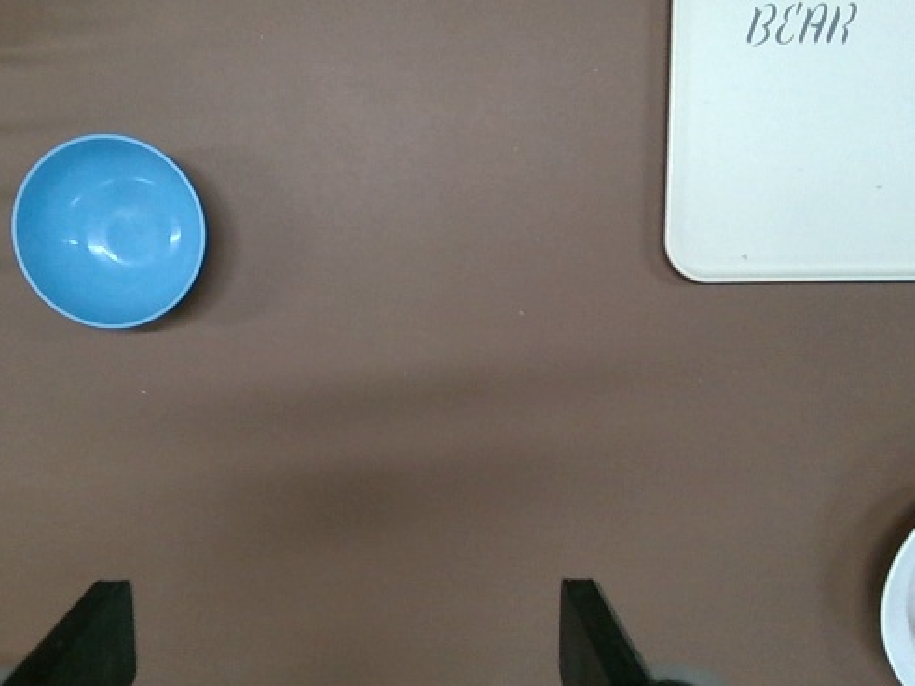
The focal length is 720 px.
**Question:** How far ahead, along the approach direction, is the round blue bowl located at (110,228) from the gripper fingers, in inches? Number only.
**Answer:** 15.0

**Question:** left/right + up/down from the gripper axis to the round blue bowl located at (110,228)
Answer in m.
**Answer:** 0.202 to the left, then 0.098 up

